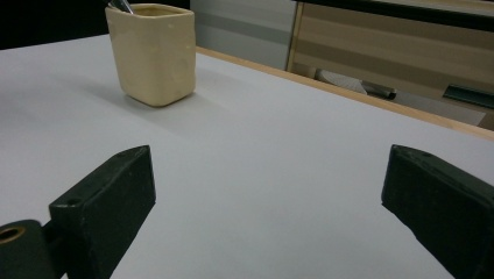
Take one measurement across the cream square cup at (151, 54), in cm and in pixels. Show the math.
True size ≈ 9.8 cm
Edge pixels: (114, 58), (194, 50)
Size in the image = √((194 − 114)² + (58 − 50)²) = 80 px
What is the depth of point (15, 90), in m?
0.332
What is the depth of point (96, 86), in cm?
36.1
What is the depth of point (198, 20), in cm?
168.8
